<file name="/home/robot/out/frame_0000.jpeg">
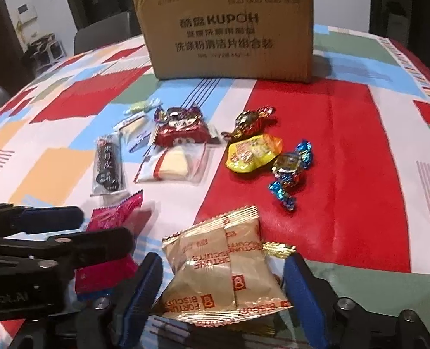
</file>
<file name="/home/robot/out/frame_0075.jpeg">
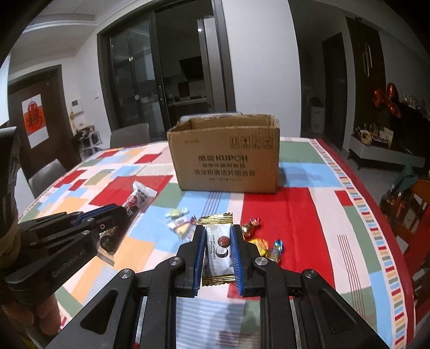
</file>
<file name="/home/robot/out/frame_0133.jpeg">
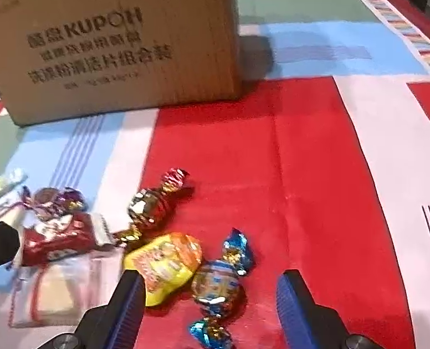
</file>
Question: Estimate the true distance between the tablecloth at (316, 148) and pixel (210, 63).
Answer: About 4.1 inches.

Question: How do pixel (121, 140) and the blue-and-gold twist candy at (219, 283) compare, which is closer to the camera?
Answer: The blue-and-gold twist candy at (219, 283), by the look of it.

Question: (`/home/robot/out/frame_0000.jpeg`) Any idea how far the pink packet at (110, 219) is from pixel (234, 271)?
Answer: Approximately 3.9 inches.

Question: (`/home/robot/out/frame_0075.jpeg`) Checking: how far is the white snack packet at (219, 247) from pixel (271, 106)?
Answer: They're about 57.6 inches apart.

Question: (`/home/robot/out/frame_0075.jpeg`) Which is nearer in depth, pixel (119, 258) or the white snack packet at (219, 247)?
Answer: The closer one is the white snack packet at (219, 247).

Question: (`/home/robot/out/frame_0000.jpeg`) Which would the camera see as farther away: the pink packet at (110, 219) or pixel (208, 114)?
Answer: Pixel (208, 114) lies farther out.

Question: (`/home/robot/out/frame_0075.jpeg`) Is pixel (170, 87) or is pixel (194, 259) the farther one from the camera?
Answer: I think pixel (170, 87).

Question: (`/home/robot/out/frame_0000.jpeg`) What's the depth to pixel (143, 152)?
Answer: Roughly 9.2 inches from the viewpoint.

